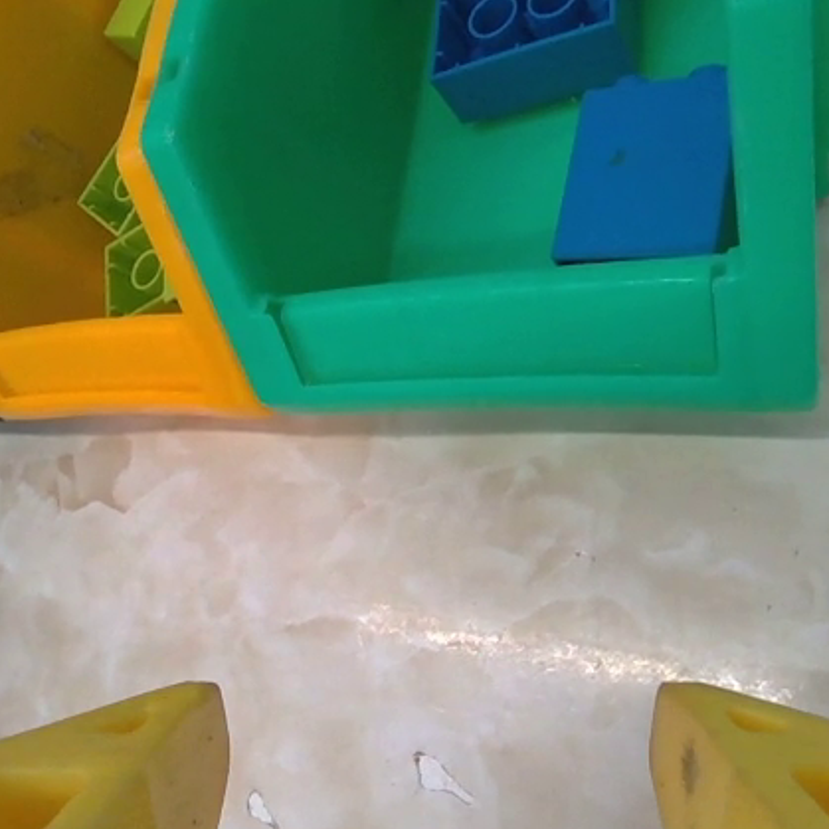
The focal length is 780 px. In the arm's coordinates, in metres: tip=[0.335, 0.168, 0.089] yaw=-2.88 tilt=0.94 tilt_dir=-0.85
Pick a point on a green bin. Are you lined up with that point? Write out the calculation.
Green bin: pixel (495, 341)
Spot straight below the gripper: (639, 717)
Offset right in the image: about -0.009 m
Offset up in the image: about 0.069 m
Image right, in the arm's axes = (cos(yaw), sin(yaw)) = (cos(-2.88), sin(-2.88)) = (-0.966, -0.259)
Image up, in the arm's axes = (-sin(yaw), cos(yaw)) = (0.259, -0.966)
Move = offset right * image right + offset up * image up = -0.009 * (-0.966, -0.259) + 0.069 * (0.259, -0.966) = (0.027, -0.064) m
Target = tip + move = (0.335, 0.168) + (0.027, -0.064) = (0.362, 0.104) m
Length of the move = sqrt(0.027^2 + (-0.064)^2) = 0.069 m
Lined up (within 0.02 m)? 0.069 >= 0.02, so no
